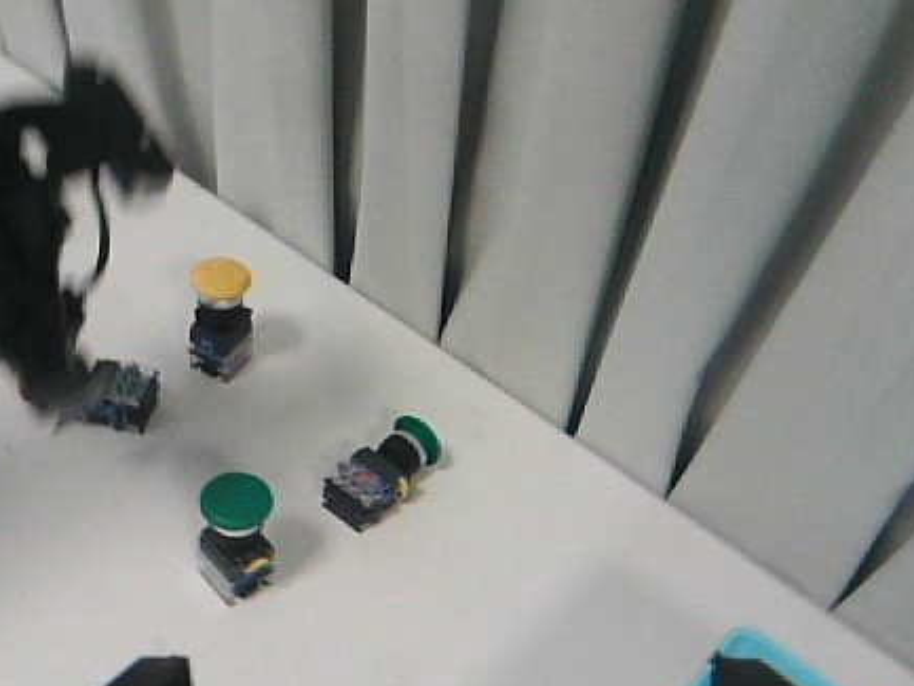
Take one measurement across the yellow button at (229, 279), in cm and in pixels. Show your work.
Real size ≈ 3.7 cm
Opposite edges: (191, 279), (250, 279)
Size in pixels = 250 - 191 = 59 px
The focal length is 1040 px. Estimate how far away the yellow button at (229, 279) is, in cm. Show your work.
Distance from the camera = focal length · real size / size in pixels = 1040 · 3.7 / 59 = 65.2 cm
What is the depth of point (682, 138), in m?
0.527
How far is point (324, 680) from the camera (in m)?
0.577
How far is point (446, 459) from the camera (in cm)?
69.9
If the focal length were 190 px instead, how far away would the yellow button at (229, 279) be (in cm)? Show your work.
Distance from the camera = focal length · real size / size in pixels = 190 · 3.7 / 59 = 11.9 cm
